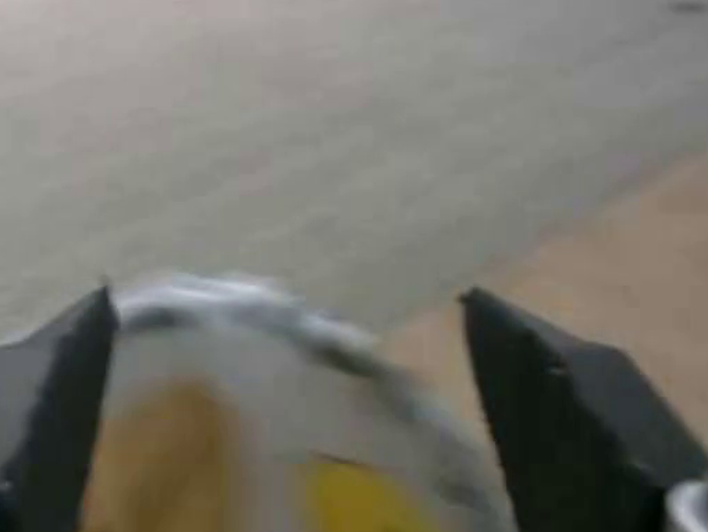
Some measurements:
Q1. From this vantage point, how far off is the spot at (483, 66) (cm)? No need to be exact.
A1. I'd say 143 centimeters.

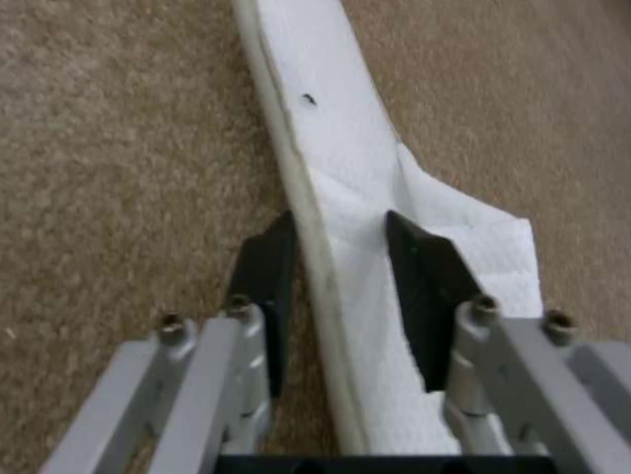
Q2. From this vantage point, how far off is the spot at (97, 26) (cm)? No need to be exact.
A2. I'd say 12 centimeters.

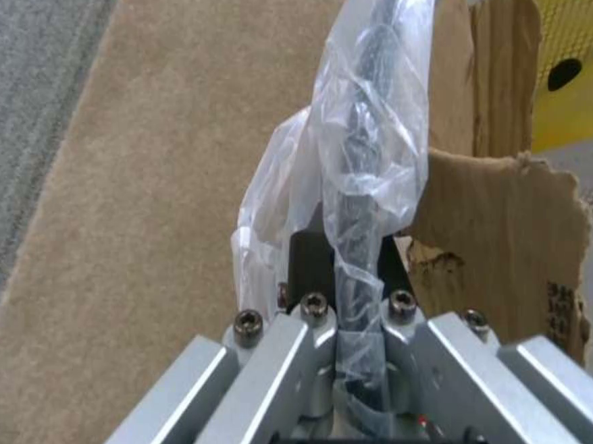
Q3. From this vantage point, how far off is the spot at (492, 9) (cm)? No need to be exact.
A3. I'd say 17 centimeters.

